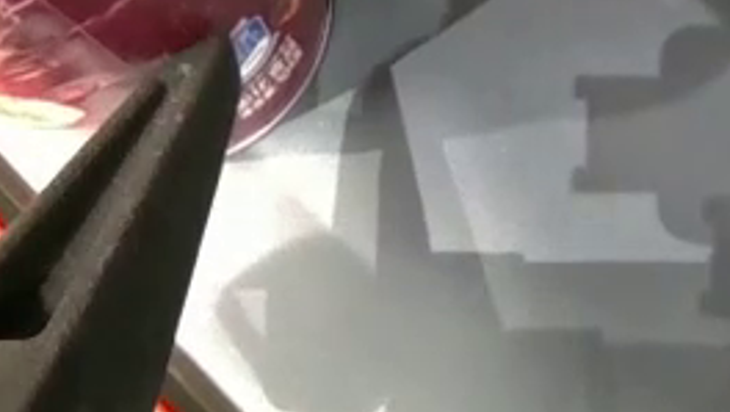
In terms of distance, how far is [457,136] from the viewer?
7.42 inches

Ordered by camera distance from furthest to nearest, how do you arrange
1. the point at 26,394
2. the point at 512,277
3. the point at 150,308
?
1. the point at 512,277
2. the point at 150,308
3. the point at 26,394

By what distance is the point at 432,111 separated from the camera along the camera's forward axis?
0.622 feet

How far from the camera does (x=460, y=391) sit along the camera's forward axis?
0.182 m

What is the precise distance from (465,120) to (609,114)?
0.101ft

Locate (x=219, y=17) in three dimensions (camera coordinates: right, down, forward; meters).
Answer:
(-0.020, -0.026, 0.130)

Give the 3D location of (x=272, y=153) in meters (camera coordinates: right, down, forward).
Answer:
(-0.018, -0.011, 0.192)

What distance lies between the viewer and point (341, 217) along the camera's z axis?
18.8 centimetres

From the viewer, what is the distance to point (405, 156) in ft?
0.620

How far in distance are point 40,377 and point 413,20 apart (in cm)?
13.0

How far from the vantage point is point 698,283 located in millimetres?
181

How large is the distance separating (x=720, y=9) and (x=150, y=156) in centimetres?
13.8

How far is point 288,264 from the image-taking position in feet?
0.619

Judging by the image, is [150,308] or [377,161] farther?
[377,161]

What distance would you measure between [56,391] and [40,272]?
0.045 feet

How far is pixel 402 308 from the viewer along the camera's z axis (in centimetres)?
18.5

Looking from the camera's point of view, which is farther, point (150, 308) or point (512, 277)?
point (512, 277)

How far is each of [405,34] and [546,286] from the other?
0.199 feet

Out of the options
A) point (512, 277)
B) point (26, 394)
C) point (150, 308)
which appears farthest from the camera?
point (512, 277)

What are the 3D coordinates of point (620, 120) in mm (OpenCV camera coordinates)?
(54, -18, 186)

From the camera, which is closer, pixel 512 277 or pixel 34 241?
pixel 34 241

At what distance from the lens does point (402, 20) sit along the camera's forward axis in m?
0.193
